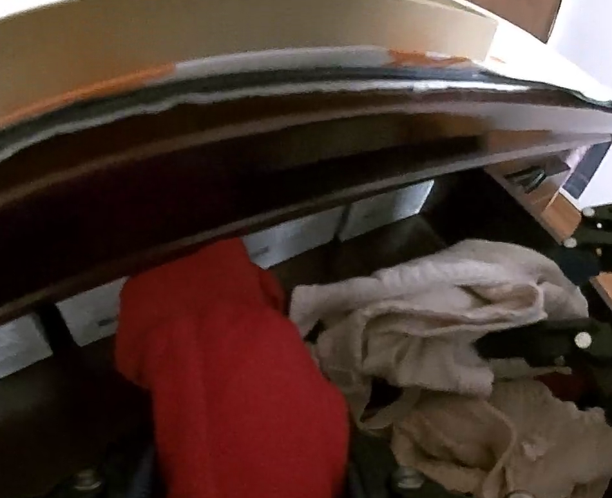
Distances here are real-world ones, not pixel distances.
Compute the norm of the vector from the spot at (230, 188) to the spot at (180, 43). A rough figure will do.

~45 mm

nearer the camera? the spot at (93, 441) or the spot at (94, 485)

The spot at (94, 485)

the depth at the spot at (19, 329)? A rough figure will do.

~156 mm

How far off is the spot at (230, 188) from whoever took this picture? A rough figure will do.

~114 mm

